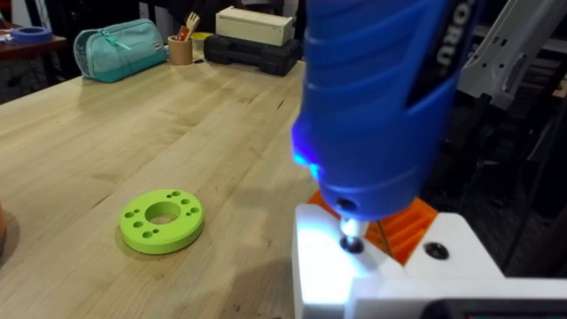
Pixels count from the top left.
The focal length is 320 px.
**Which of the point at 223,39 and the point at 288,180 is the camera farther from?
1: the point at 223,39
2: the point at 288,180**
1

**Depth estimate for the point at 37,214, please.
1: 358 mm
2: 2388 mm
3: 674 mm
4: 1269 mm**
1

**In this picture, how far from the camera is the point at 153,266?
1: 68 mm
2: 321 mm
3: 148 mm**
2

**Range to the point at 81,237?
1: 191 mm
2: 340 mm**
2

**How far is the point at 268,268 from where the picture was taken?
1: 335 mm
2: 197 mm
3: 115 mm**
1

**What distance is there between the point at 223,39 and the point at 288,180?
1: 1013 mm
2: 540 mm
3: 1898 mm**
2

